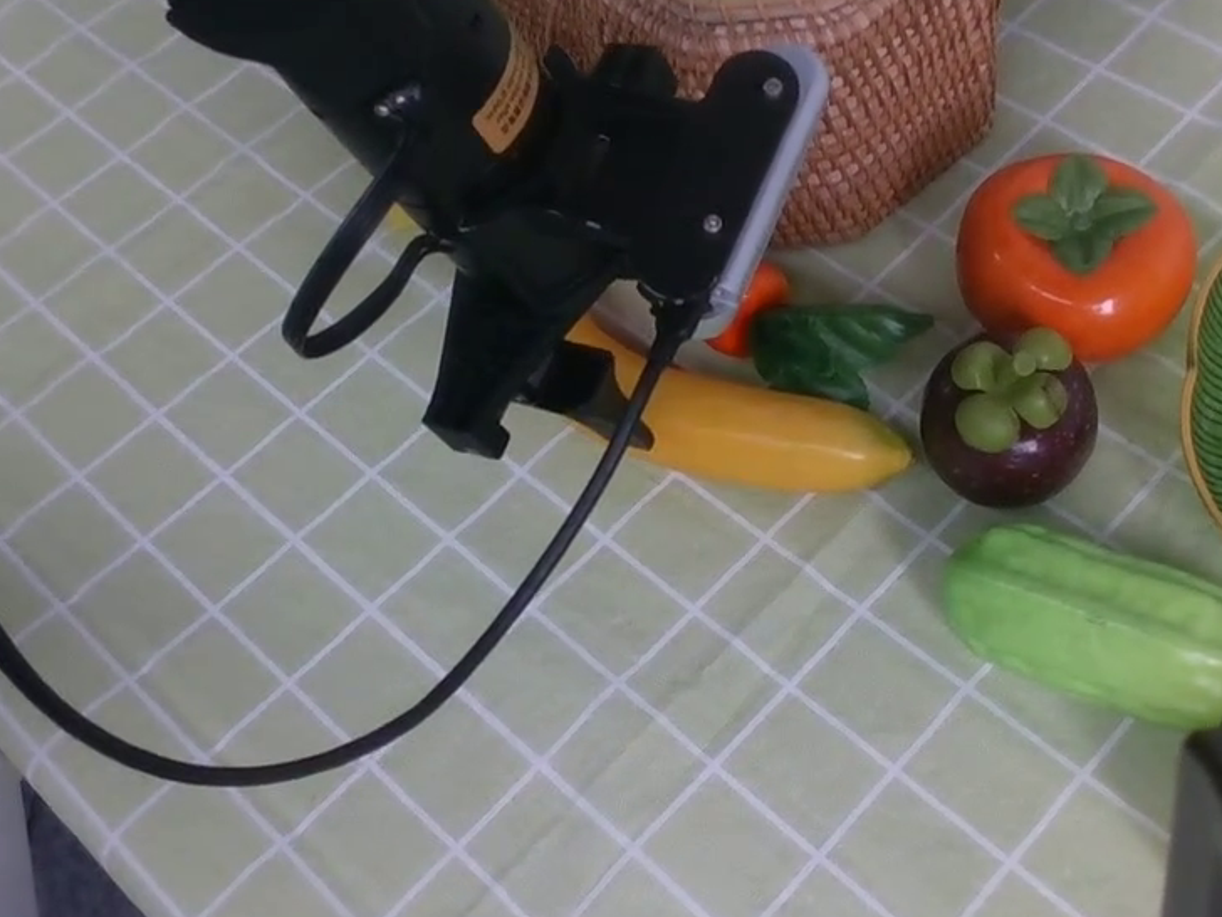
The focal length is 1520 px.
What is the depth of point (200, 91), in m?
0.753
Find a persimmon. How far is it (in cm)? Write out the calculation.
Location: (1075, 229)
Edge pixels: (963, 220), (1188, 287)
Apparent size = sqrt((1188 - 963)^2 + (287 - 220)^2) = 235 px
Real size ≈ 8.5 cm
Distance = focal length * real size / apparent size = 1520 * 8.5 / 235 = 55.0 cm
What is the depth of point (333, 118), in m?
0.404
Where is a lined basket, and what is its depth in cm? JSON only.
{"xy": [895, 22], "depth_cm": 55.4}
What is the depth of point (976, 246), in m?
0.568
